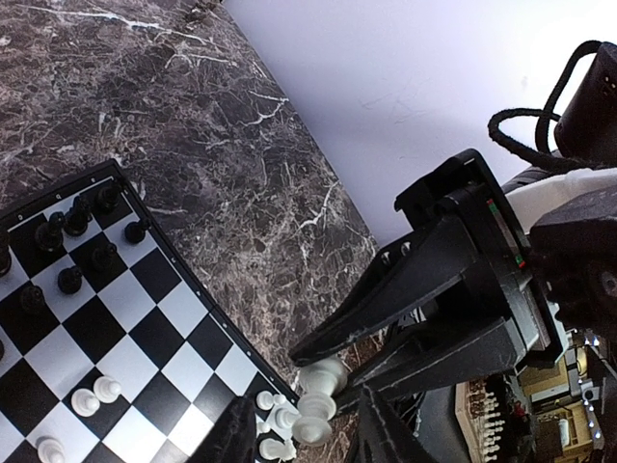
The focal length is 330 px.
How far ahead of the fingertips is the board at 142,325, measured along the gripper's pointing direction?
9.0 cm.
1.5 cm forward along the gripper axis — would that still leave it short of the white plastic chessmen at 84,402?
Yes.
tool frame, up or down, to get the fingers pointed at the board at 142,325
Down.
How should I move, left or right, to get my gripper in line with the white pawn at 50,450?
Left.
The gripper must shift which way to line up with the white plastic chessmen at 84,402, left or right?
Left.
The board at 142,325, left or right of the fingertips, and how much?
10.7 cm to the left.
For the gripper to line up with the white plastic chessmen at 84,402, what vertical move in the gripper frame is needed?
5.5 cm down.
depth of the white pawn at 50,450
10.9 cm.
